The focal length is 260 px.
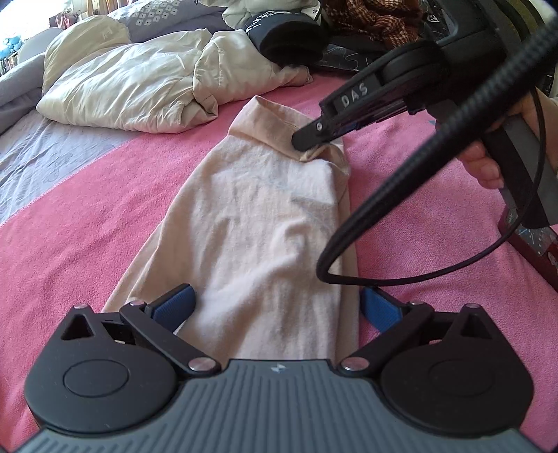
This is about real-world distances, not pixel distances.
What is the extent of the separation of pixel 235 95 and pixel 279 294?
11.02 inches

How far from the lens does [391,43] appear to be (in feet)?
1.38

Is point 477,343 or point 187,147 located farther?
point 187,147

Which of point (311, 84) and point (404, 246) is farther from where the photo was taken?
point (311, 84)

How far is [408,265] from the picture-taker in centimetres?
15.6

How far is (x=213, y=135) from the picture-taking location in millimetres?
264

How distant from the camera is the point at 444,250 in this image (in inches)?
6.40

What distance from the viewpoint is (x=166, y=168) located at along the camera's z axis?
0.22 meters

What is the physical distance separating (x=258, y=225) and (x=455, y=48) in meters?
0.16

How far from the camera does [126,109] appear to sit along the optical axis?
26.3cm

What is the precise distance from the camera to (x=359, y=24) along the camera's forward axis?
1.371 feet

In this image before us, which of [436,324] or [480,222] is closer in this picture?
[436,324]

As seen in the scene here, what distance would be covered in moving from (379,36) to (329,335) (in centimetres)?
58.9

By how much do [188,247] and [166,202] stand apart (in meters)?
0.06

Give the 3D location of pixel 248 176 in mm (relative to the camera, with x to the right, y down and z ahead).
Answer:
(-24, -38, 193)

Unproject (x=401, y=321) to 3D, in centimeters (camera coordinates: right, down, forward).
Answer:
(4.1, 3.2, 7.8)

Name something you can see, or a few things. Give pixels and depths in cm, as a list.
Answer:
- pink blanket (87, 216): 18.1 cm

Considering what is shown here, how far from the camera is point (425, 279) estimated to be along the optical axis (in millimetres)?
146
